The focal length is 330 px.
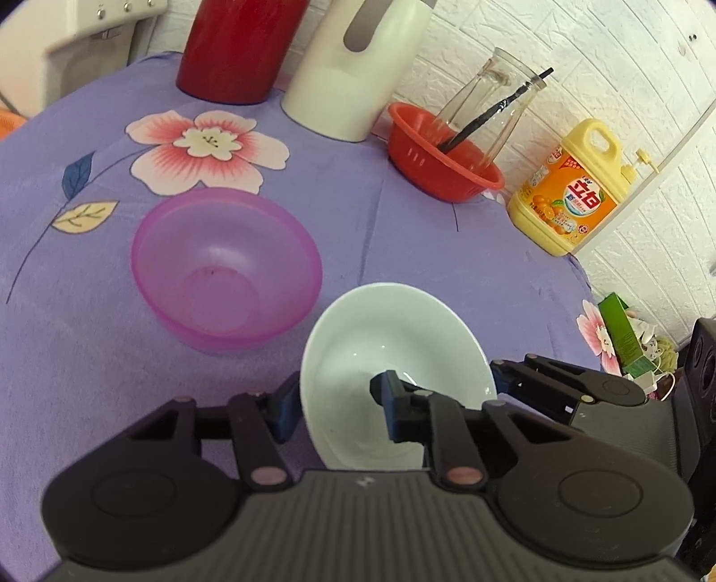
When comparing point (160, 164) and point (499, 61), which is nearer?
point (160, 164)

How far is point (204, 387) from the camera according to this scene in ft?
0.496

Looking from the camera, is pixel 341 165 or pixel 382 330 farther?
pixel 341 165

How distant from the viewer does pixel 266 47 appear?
29.5 centimetres

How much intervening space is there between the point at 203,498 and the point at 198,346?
3.96 inches

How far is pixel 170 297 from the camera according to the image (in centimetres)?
16.1

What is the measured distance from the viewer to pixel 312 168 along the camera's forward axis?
0.310 m

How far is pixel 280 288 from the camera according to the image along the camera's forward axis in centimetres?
18.9

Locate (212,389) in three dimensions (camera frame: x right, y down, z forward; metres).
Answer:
(-0.080, 0.047, 0.153)

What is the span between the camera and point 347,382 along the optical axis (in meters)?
0.168

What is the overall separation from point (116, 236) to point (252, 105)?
10.57 inches

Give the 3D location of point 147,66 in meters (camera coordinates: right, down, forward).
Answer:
(-0.309, -0.322, 0.299)

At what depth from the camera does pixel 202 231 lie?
0.599 feet

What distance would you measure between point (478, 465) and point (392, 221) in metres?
0.282

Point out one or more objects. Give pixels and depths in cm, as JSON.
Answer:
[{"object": "translucent pink plastic bowl", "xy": [226, 264], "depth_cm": 19.9}]

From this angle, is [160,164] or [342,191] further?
[342,191]

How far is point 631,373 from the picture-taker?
1.968 feet

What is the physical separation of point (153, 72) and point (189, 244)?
34.1cm
